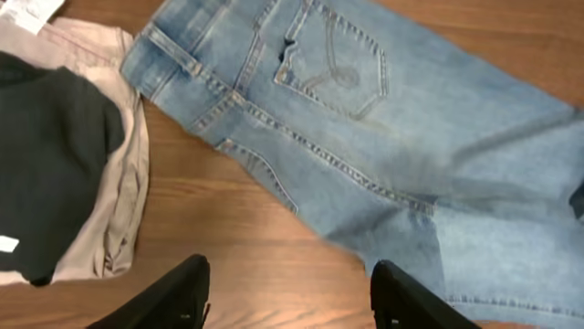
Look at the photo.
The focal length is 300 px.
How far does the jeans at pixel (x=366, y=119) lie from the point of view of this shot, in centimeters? 37.6cm.
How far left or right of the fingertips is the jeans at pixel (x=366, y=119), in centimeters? 9.2cm to the right.
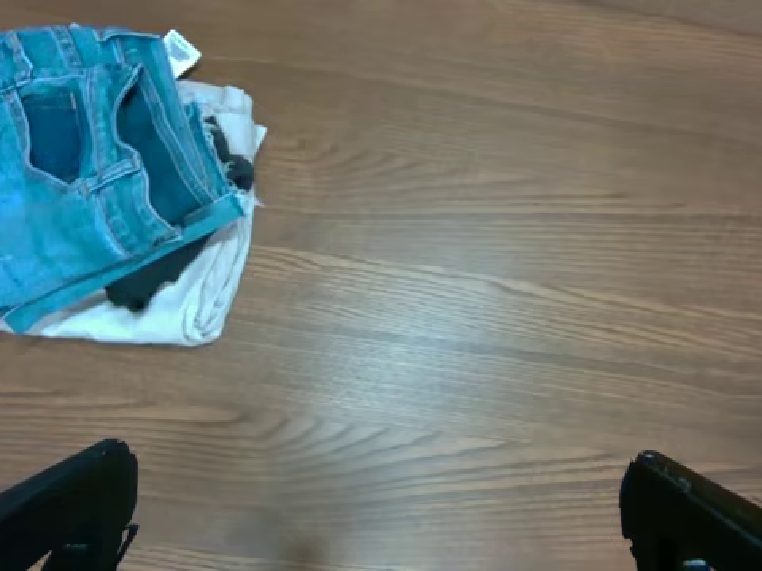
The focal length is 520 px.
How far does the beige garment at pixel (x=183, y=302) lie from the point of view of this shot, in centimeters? 44.6cm.
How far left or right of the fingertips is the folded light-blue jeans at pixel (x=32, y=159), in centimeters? 27.0cm to the left.
